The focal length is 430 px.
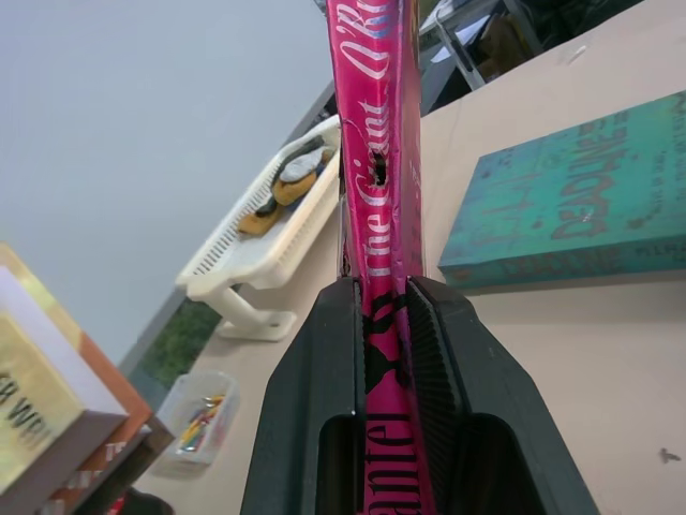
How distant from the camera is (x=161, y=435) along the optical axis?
0.167m

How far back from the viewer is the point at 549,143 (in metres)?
0.402

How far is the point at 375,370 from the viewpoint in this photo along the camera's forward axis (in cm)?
8.9

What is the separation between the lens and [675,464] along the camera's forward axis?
20.3 centimetres

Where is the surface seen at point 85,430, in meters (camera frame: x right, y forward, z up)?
(-0.081, 0.129, -0.053)

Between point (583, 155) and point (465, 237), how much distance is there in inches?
4.77

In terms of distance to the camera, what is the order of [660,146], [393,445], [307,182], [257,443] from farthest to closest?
[307,182] > [660,146] > [393,445] > [257,443]

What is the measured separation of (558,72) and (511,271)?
13.95 inches

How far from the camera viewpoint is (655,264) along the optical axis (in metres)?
0.275

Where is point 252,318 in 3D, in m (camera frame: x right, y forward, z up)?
(-0.127, 0.585, -0.079)

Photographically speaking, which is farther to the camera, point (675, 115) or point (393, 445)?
point (675, 115)

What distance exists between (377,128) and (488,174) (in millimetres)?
370

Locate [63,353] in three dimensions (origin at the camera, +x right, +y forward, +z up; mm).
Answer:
(-101, 150, -33)

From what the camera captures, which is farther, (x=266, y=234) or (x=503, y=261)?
(x=266, y=234)

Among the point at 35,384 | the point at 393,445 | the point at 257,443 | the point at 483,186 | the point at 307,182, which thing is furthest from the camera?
the point at 307,182

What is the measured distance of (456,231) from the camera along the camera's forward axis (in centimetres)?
40.3

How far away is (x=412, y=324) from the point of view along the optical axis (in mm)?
87

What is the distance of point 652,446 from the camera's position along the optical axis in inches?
8.40

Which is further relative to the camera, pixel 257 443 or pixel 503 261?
pixel 503 261

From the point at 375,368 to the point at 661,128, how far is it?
0.358 m

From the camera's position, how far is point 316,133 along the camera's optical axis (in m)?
0.737

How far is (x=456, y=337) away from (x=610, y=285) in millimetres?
276

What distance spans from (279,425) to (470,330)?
0.115 ft
